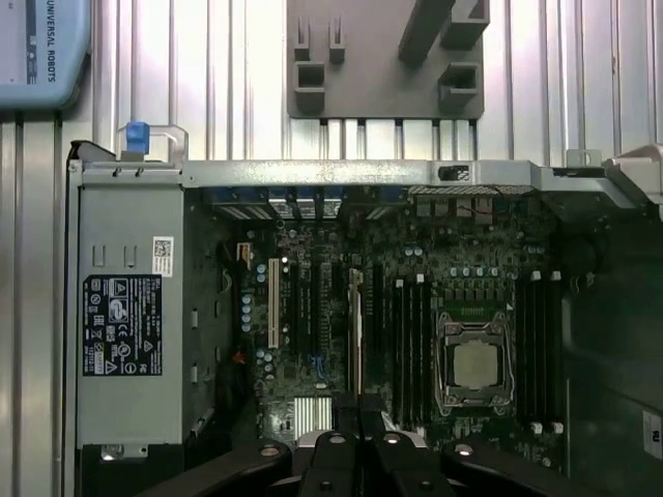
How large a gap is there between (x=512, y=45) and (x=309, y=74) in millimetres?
228

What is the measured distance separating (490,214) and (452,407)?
0.193m

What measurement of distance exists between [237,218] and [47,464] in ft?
1.029

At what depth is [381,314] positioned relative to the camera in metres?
0.406

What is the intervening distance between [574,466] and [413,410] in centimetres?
16.3

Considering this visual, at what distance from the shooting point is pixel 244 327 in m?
0.396

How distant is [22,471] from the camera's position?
0.406 metres

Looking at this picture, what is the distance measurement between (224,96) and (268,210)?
6.69 inches

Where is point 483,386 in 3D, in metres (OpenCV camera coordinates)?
(0.151, 0.130, 0.401)

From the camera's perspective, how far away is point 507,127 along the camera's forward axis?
43.7cm

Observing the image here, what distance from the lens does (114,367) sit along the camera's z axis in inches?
10.12

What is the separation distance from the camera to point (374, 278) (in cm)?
40.6

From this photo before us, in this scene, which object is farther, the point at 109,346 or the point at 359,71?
the point at 359,71

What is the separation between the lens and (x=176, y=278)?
26.1cm

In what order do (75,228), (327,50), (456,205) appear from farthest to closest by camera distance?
(327,50) → (456,205) → (75,228)

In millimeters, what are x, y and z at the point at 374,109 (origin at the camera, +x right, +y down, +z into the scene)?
(47, -152, 429)

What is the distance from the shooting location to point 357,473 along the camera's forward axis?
103 millimetres

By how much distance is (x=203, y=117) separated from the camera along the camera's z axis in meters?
0.430

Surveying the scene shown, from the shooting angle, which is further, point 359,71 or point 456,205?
point 359,71

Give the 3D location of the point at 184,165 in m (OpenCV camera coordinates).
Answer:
(-0.091, -0.056, 0.257)

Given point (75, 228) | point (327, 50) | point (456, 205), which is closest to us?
point (75, 228)

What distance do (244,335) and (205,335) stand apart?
8.8 centimetres

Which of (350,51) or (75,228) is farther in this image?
(350,51)
